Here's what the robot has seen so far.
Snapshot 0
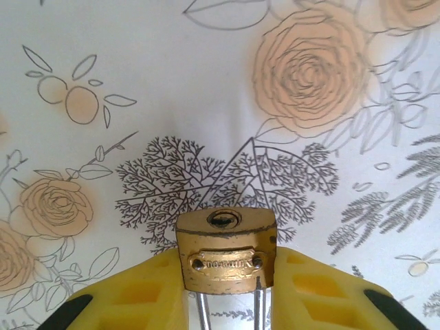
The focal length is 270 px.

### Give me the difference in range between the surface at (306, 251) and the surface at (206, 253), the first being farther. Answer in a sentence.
The extra depth of the surface at (306, 251) over the surface at (206, 253) is 3.9 centimetres.

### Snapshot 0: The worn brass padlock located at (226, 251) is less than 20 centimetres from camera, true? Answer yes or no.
yes

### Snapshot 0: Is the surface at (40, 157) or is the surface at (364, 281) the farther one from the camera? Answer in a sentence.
In terms of distance to the camera, between the surface at (40, 157) and the surface at (364, 281) the larger belongs to the surface at (40, 157).

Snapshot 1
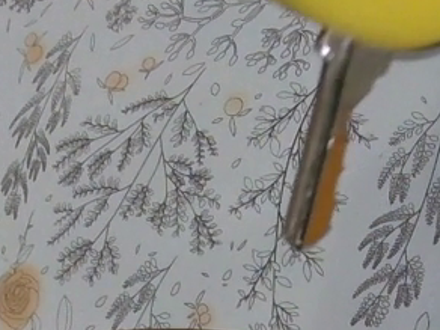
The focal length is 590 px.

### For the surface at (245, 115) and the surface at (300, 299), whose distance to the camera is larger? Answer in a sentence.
For the surface at (245, 115) versus the surface at (300, 299), the deeper object is the surface at (245, 115).

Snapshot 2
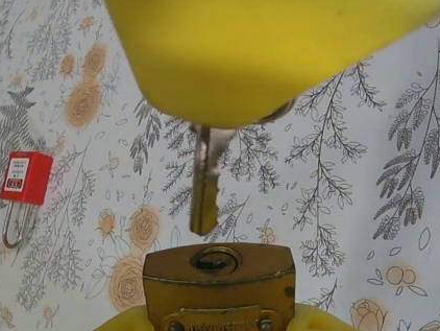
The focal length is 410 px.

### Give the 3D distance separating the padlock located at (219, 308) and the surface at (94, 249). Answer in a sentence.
The distance from the padlock located at (219, 308) to the surface at (94, 249) is 25.9 centimetres.

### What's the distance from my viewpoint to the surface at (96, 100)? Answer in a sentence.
The estimated depth of the surface at (96, 100) from the camera is 35.9 centimetres.

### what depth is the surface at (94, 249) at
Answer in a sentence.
Seen from the camera, the surface at (94, 249) lies at a depth of 31.3 centimetres.

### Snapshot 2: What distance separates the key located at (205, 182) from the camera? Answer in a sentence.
The z-distance from the camera to the key located at (205, 182) is 6.7 centimetres.

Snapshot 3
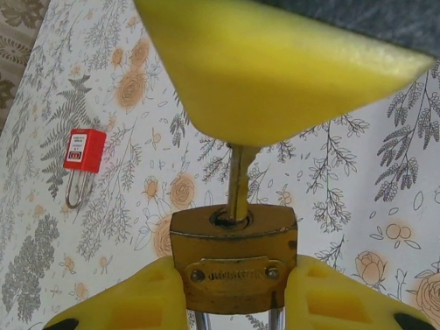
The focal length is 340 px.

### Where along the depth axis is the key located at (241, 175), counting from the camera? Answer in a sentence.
The distance between the camera and the key located at (241, 175) comes out to 7.3 centimetres.

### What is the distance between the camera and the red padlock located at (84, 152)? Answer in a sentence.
The scene depth at the red padlock located at (84, 152) is 36.2 centimetres.

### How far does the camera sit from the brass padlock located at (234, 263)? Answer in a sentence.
From where the picture was taken, the brass padlock located at (234, 263) is about 7.8 centimetres away.

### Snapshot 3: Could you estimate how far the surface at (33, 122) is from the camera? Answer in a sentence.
As far as I can tell, the surface at (33, 122) is 47.9 centimetres from the camera.

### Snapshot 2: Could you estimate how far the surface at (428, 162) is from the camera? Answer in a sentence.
From the lens, the surface at (428, 162) is about 21.0 centimetres away.

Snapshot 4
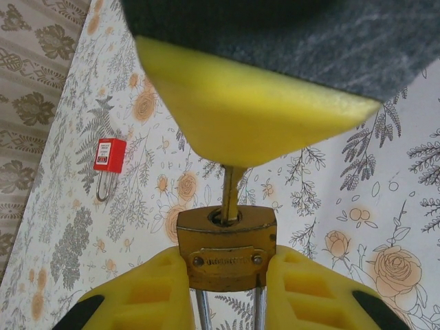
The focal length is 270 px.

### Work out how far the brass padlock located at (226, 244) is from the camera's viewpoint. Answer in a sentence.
The distance between the lens and the brass padlock located at (226, 244) is 7.7 centimetres.

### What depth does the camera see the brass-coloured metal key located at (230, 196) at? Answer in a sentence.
From where the picture was taken, the brass-coloured metal key located at (230, 196) is about 7.5 centimetres away.

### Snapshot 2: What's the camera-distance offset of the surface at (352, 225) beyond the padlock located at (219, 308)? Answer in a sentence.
The distance from the camera to the surface at (352, 225) exceeds that to the padlock located at (219, 308) by 14.4 centimetres.

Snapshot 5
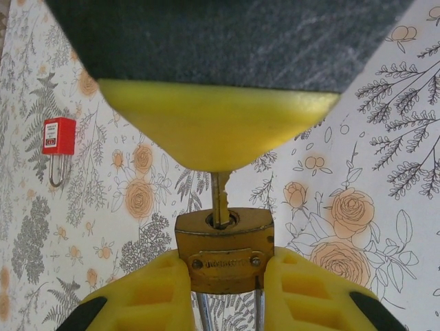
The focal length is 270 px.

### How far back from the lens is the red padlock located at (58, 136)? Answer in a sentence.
The red padlock located at (58, 136) is at a depth of 32.7 centimetres.

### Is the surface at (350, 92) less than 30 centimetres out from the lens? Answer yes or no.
yes

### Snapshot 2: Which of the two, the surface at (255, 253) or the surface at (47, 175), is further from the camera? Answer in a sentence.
Of the two, the surface at (255, 253) and the surface at (47, 175), the farther is the surface at (47, 175).

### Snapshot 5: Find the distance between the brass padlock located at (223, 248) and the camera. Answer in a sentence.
In camera coordinates, the brass padlock located at (223, 248) has a depth of 7.7 centimetres.

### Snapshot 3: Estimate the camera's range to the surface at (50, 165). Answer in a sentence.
The estimated depth of the surface at (50, 165) from the camera is 43.1 centimetres.

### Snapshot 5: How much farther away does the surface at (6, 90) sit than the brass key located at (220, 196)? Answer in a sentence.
Measured from the camera, the surface at (6, 90) sits behind the brass key located at (220, 196) by 37.5 centimetres.

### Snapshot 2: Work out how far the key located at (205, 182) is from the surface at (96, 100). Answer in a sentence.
The key located at (205, 182) and the surface at (96, 100) are 31.7 centimetres apart.

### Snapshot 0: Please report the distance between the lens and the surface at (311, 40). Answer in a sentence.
Measured from the camera, the surface at (311, 40) is 8.6 centimetres away.

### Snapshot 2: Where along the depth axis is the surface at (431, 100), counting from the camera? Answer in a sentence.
The distance from the camera to the surface at (431, 100) is 21.7 centimetres.

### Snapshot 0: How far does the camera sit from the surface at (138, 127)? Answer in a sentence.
The distance from the camera to the surface at (138, 127) is 9.4 centimetres.

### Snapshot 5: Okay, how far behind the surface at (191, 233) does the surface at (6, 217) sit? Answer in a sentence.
The camera's distance to the surface at (6, 217) is greater than its distance to the surface at (191, 233) by 34.2 centimetres.

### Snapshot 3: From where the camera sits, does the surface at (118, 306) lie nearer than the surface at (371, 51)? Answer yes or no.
no

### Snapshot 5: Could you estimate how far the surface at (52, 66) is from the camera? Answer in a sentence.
The surface at (52, 66) lies at roughly 38.3 centimetres from the camera.

